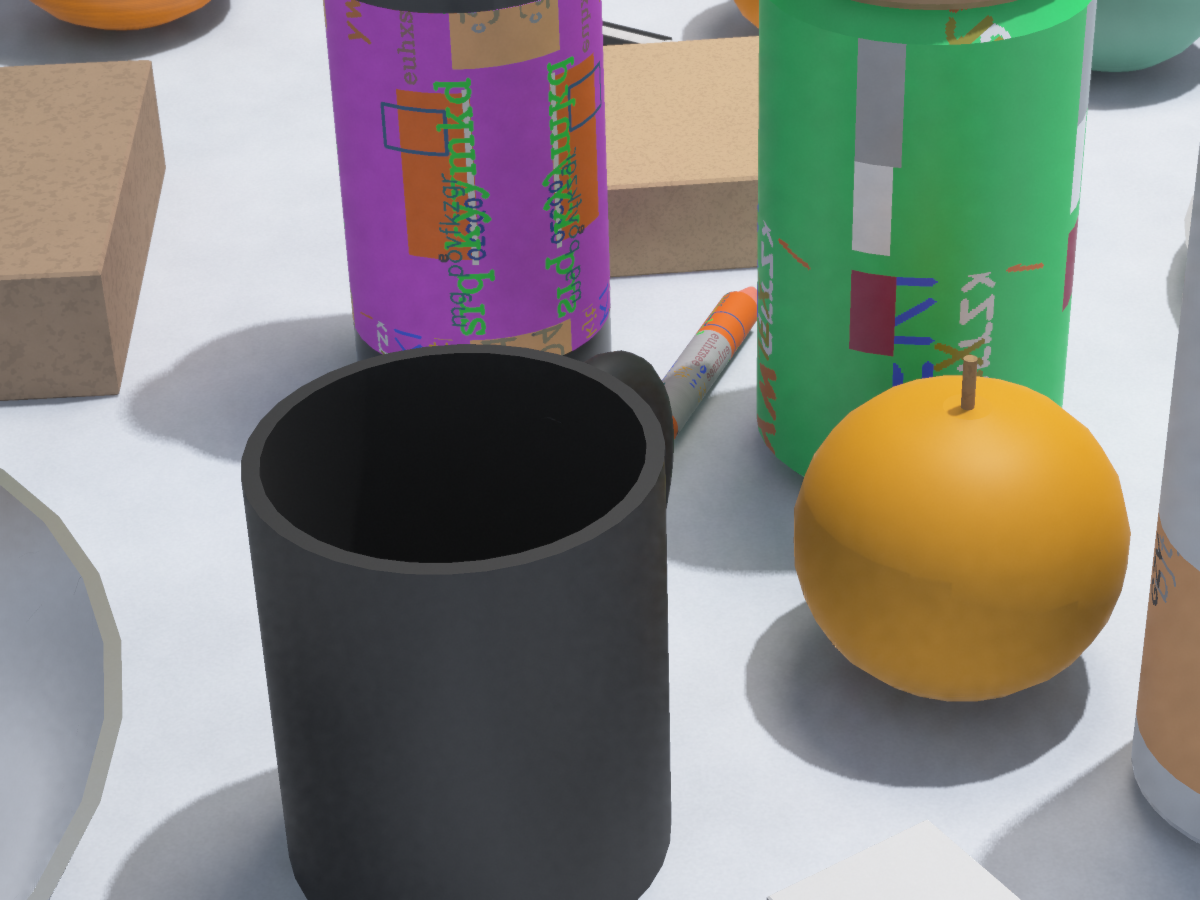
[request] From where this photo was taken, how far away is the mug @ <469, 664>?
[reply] 0.385 m.
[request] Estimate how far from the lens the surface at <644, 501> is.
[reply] 0.391 m.
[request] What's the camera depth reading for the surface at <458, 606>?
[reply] 0.379 m.
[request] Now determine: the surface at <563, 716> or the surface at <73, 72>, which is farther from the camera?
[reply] The surface at <73, 72>.
